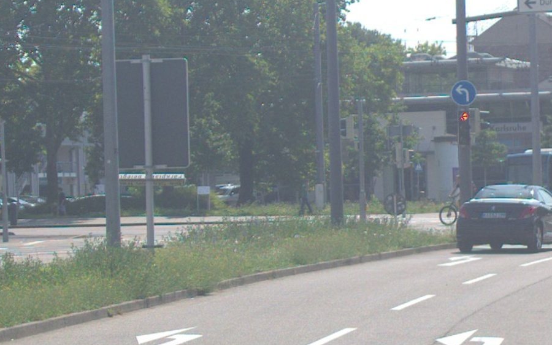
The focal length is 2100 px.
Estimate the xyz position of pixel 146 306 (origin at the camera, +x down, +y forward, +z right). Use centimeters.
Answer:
(155, 2449, -152)

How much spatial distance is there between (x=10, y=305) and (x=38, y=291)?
3.85 ft

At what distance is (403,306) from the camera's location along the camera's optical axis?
83.1ft

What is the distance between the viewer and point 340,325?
2232cm

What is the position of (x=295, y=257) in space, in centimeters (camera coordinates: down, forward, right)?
(139, 3443, 33)

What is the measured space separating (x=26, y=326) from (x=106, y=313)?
96.0 inches

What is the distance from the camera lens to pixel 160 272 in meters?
25.5

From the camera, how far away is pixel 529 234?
42.7 metres

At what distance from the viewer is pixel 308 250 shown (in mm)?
34716

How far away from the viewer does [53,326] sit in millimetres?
21117

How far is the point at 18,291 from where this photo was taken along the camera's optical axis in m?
22.4

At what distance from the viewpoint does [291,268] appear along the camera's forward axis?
1266 inches

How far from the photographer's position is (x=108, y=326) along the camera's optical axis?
73.1 ft

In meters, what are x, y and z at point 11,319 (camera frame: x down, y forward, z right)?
(1.42, 20.37, -2.56)
